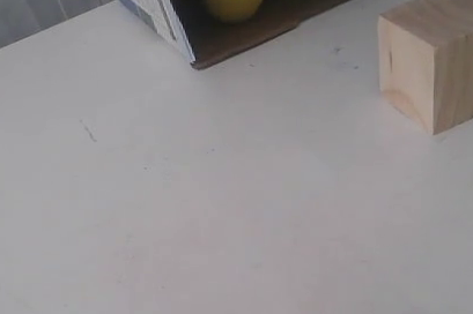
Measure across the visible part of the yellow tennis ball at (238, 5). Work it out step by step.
Physical size ≈ 4.9 cm
Edge pixels: (205, 5), (259, 5)
Size in the image = 259 - 205 = 54 px
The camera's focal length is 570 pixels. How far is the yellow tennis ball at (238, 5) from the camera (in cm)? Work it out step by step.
Distance from the camera = focal length · physical size / size in the image = 570 · 4.9 / 54 = 51.7 cm
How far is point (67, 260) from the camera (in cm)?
35.9
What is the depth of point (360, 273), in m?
0.298
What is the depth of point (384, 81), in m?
0.391
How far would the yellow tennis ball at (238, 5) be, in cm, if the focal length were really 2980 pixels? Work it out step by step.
Distance from the camera = focal length · physical size / size in the image = 2980 · 4.9 / 54 = 270.4 cm
